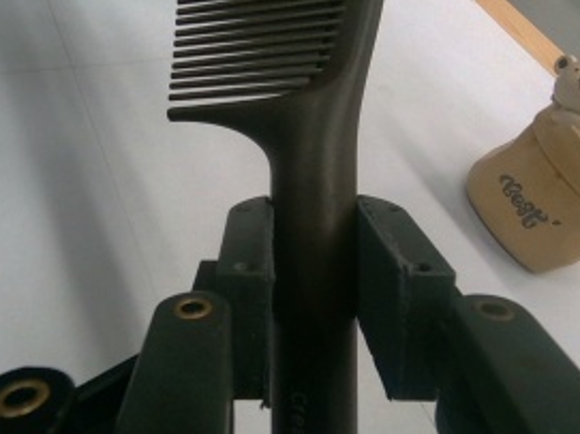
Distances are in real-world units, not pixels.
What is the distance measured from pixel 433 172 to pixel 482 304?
0.799 ft

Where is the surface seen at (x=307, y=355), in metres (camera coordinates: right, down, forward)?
(0.003, 0.026, 0.087)

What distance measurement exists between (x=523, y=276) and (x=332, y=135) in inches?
9.02

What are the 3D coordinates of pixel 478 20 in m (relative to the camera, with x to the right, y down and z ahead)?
(0.178, -0.187, 0.445)

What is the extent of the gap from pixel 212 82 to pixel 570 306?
0.262m

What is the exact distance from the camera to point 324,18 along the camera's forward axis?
8.9cm

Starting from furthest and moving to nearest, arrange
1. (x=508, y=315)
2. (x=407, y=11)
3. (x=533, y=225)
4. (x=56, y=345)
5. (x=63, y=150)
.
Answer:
(x=407, y=11) > (x=533, y=225) > (x=63, y=150) > (x=56, y=345) > (x=508, y=315)

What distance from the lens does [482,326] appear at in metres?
0.066

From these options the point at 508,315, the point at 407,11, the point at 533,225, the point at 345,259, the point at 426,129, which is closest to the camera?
the point at 508,315

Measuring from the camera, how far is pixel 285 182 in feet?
0.292

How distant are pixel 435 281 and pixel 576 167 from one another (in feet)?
0.652

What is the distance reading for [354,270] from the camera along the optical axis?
0.091 m

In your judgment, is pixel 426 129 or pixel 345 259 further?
pixel 426 129

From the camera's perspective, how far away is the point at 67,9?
0.955 ft

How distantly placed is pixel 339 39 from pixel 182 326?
5.9 centimetres

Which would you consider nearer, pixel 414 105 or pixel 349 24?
pixel 349 24

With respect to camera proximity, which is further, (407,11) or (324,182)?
(407,11)

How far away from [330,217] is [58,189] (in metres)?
0.177

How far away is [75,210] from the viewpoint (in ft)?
0.706

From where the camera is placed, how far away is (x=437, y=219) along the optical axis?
28.0 cm

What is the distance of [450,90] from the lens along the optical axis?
363 mm

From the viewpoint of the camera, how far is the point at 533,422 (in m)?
0.050

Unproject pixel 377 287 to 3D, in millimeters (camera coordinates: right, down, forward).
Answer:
(15, 12, 82)
